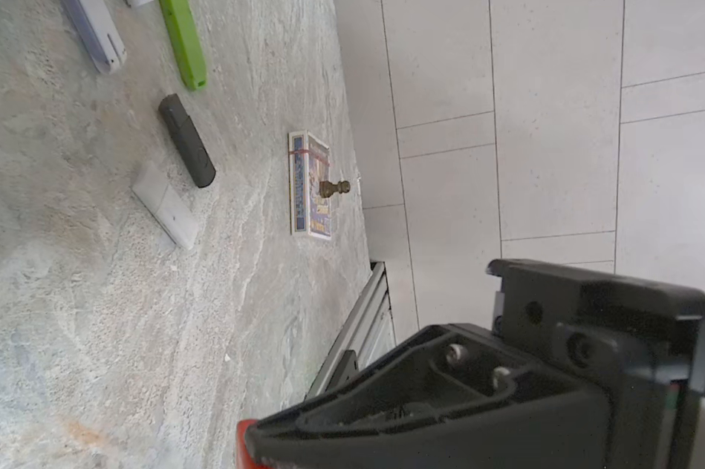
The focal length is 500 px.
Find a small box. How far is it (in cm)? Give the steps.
Position in the image: (310, 210)
Endpoints: (308, 132), (312, 236)
Apparent size = √((312 − 308)² + (236 − 132)²) = 104 px
Actual size ≈ 8.5 cm
Distance from the camera = focal length × actual size / apparent size = 500 × 8.5 / 104 = 40.9 cm
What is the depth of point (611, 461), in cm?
11.6
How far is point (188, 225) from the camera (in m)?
0.287
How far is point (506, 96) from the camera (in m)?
0.592
